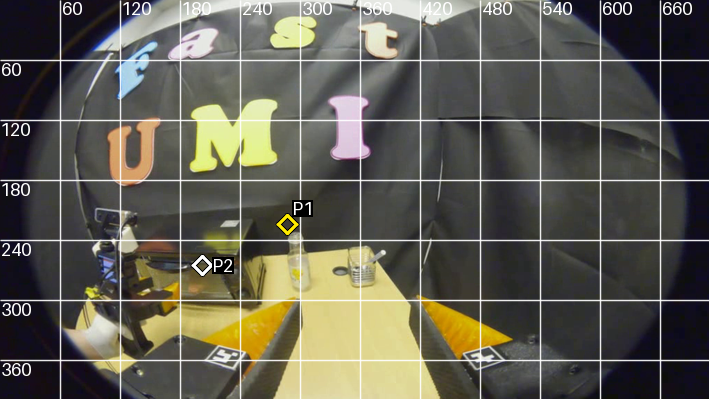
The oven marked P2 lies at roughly 43cm from the camera.
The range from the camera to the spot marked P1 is 87cm.
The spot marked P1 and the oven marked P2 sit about 46cm from each other.
